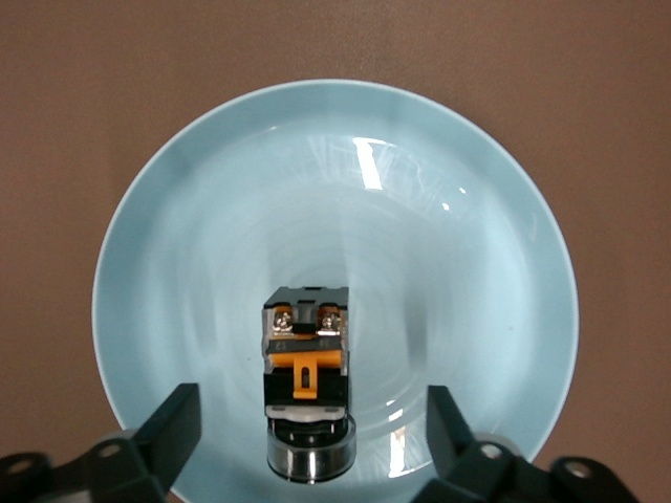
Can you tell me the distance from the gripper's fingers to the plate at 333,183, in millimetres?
92 mm

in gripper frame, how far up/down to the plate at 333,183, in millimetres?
91 mm up

